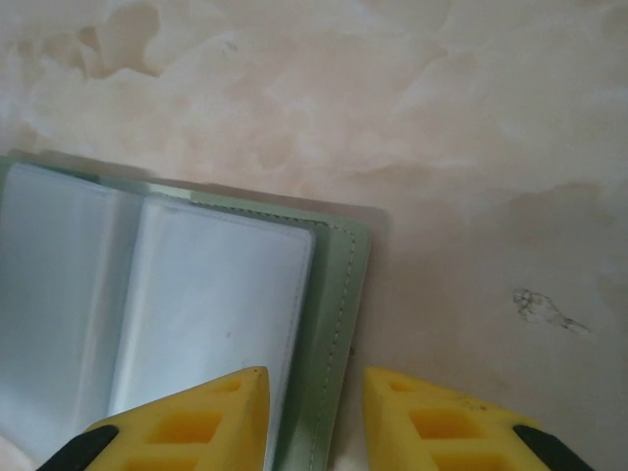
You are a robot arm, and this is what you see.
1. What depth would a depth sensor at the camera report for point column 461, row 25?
3.8 in
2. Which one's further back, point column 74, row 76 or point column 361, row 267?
point column 74, row 76
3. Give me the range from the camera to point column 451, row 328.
3.8 in
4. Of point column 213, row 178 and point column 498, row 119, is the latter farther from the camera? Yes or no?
no
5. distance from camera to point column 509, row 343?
3.6 in
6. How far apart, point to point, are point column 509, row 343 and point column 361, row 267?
1.6 in
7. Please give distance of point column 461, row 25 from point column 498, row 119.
1.0 in
